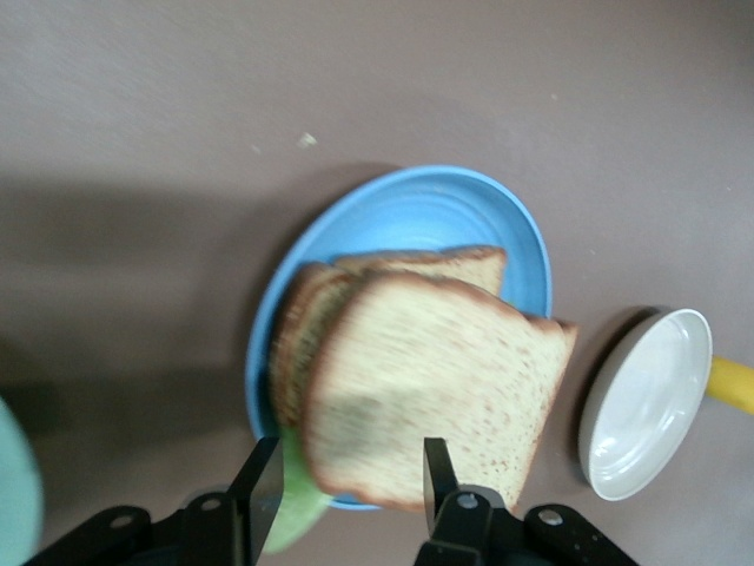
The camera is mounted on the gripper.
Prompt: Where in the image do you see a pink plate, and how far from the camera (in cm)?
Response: I don't see the pink plate anywhere in the frame.

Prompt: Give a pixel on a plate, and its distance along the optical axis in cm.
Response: (447, 199), 25.6 centimeters

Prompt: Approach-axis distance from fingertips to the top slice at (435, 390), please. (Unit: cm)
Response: About 5.0 centimeters, forward only.

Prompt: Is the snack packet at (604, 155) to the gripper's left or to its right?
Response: I don't see the snack packet anywhere in the frame.

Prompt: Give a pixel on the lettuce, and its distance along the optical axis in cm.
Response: (289, 512), 20.7 centimeters

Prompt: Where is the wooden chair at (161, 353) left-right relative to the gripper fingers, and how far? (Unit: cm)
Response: I can't see the wooden chair here.

